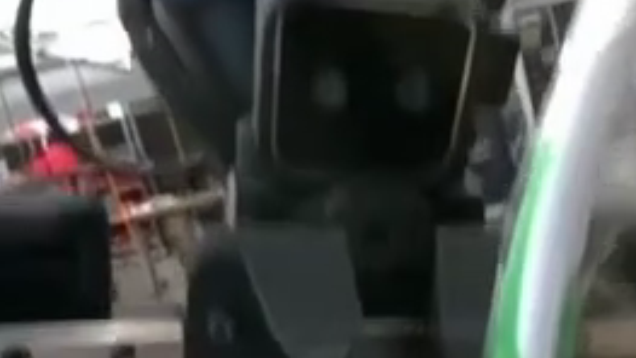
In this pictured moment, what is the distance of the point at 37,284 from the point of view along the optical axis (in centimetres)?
18.7

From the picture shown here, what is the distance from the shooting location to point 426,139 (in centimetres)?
19.4

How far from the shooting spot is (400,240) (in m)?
0.186

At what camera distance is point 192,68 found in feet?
0.774

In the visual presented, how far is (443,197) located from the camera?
0.616 ft

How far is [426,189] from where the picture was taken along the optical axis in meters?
0.189
